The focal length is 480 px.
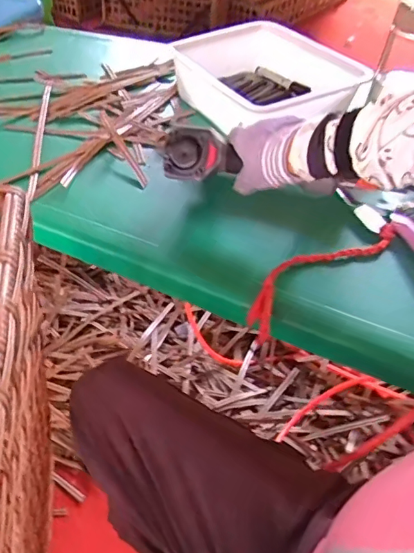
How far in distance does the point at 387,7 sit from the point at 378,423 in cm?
185.8

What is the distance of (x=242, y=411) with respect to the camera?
0.940m

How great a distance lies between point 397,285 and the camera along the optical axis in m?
0.567

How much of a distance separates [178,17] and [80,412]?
2.113 m

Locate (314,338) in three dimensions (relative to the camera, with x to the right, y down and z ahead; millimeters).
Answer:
(106, 68, 525)

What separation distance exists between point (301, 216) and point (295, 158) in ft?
0.430

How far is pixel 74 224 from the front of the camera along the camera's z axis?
60.4cm

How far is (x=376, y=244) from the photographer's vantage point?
60.4 cm

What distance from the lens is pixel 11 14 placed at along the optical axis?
120.7cm

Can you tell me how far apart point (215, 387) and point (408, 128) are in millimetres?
658

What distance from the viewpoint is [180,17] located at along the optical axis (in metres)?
2.180

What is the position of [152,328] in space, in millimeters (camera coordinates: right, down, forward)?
(-132, 127, 1098)

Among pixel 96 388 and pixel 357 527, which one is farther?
pixel 96 388

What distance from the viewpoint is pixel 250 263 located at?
591 millimetres

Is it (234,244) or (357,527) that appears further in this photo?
(234,244)

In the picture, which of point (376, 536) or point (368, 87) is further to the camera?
point (368, 87)

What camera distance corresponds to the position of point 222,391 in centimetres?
97.0

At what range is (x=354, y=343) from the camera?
0.513m

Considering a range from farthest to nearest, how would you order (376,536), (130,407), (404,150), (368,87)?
(368,87) > (130,407) > (404,150) > (376,536)

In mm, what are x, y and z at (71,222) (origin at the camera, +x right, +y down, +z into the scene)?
(-178, -67, 606)

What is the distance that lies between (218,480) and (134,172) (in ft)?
1.438

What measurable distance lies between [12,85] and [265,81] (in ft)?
1.494

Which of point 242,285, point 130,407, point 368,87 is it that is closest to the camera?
point 130,407
